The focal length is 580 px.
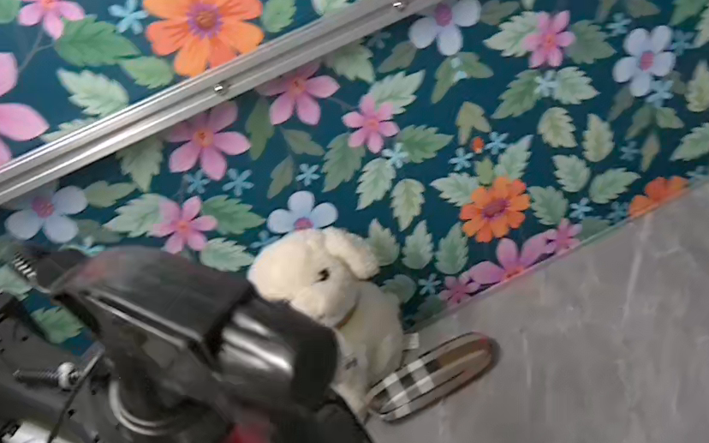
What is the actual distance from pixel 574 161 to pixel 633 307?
20.9 cm

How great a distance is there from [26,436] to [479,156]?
22.53 inches

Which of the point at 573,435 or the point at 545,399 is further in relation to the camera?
the point at 545,399

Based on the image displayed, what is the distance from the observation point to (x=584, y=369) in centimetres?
64.4

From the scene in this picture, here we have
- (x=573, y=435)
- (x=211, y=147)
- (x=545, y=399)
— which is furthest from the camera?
(x=211, y=147)

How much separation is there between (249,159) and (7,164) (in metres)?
0.253

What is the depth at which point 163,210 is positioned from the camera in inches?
27.27

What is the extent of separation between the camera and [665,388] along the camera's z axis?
0.587 m

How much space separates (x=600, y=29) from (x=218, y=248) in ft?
1.783

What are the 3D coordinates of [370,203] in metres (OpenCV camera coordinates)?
(0.025, -0.021, 0.750)

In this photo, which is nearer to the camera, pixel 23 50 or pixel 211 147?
pixel 23 50

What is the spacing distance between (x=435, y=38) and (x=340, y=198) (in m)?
0.214

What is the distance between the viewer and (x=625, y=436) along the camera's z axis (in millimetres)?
564

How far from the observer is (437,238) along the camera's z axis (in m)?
0.796

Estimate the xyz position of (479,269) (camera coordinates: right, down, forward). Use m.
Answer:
(0.188, 0.066, 0.834)

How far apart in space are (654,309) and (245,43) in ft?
1.804

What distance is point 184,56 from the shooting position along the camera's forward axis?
622 millimetres

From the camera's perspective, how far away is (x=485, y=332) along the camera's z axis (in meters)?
0.737

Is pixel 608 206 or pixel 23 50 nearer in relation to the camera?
pixel 23 50

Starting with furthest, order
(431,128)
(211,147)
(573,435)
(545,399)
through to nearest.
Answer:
(431,128) → (211,147) → (545,399) → (573,435)

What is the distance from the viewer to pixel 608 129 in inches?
30.92

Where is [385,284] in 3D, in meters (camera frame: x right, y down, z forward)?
(0.049, 0.083, 0.809)

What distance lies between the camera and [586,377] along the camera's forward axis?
63.5 centimetres
